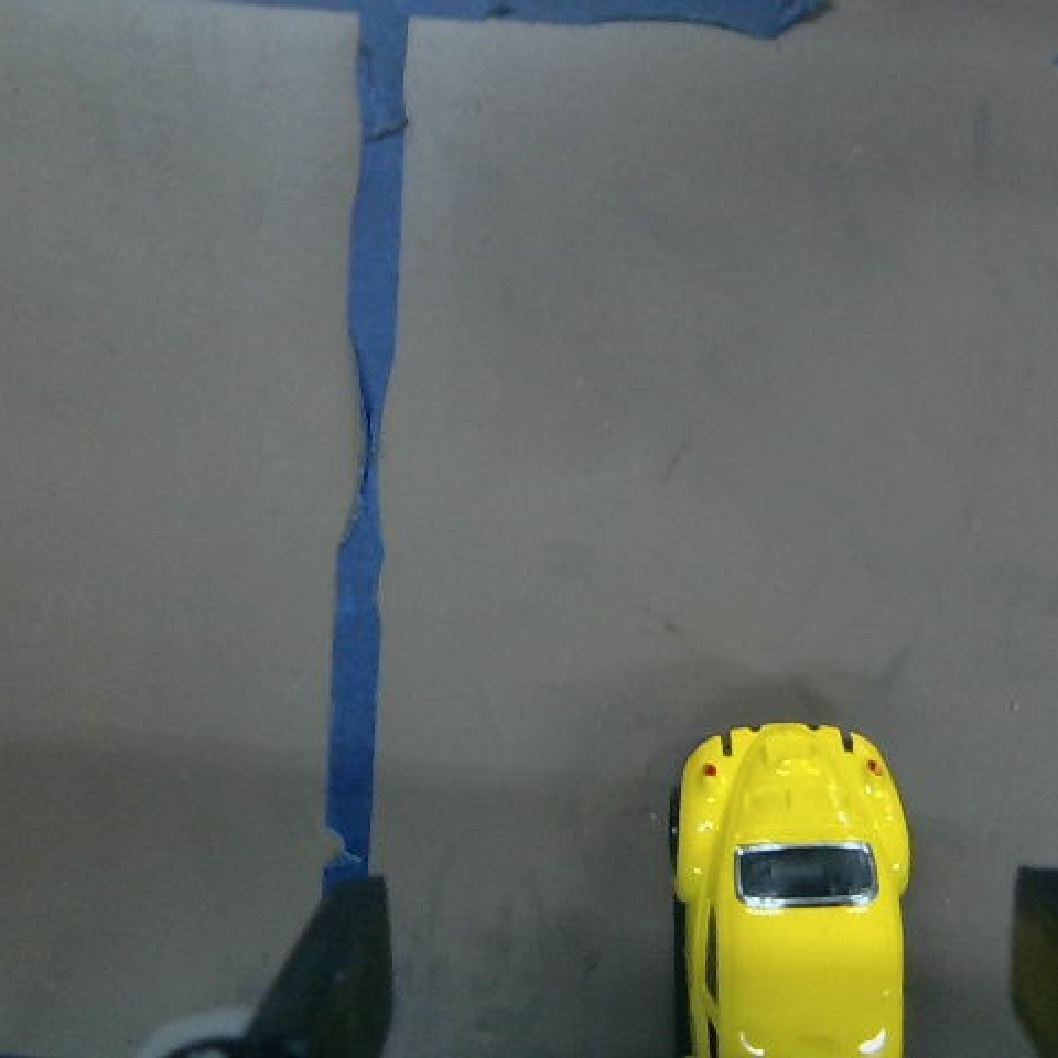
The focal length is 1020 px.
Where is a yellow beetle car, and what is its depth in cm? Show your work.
Position in the image: (787, 832)
Edges: (675, 890), (904, 890)
Apparent span = 904 - 675 = 229 px
Actual span ~ 4.4 cm
Distance = focal length * actual span / apparent span = 1020 * 4.4 / 229 = 19.6 cm
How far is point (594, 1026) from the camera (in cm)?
22.8
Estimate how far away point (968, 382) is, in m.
0.211
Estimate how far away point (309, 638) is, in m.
0.218
